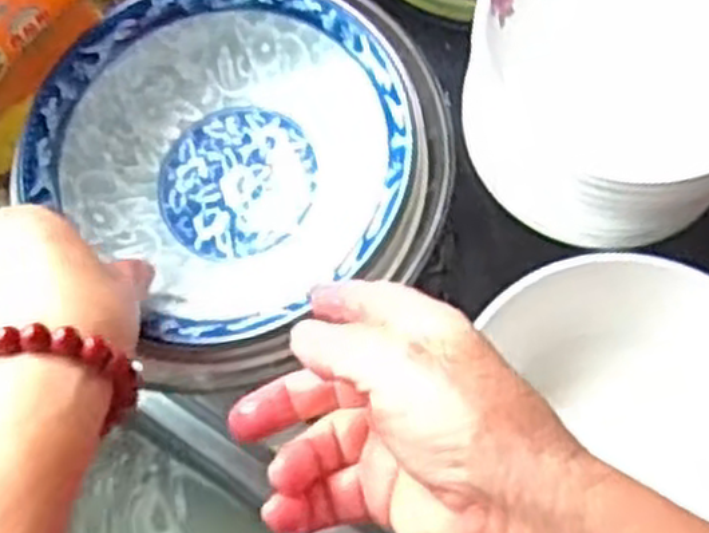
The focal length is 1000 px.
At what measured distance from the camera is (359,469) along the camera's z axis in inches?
14.73

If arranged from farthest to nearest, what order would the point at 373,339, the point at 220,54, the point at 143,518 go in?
the point at 143,518, the point at 220,54, the point at 373,339

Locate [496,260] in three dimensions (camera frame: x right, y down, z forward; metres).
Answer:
(0.076, -0.003, 0.536)

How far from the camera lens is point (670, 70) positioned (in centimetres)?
43.7

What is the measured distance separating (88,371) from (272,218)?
0.538ft

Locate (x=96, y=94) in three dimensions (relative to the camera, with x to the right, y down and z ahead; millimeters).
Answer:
(-126, -85, 497)

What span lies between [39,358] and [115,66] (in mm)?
191

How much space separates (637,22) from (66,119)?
271 mm

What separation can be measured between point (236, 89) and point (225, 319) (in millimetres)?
132

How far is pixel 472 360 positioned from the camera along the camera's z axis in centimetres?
32.1

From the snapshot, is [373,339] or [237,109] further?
[237,109]

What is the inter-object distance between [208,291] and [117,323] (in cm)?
10.8

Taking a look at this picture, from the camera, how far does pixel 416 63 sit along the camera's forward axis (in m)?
0.469

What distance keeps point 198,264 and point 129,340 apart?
0.376ft

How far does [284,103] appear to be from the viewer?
509 mm

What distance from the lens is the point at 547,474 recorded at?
30.1cm

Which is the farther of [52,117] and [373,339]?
[52,117]

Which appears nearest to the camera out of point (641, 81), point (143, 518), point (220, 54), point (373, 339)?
point (373, 339)

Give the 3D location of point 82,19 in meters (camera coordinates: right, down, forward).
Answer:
(-0.135, -0.122, 0.497)

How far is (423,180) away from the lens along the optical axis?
1.538 ft

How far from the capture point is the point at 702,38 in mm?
430

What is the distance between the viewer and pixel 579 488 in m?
0.299

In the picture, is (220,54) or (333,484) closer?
(333,484)
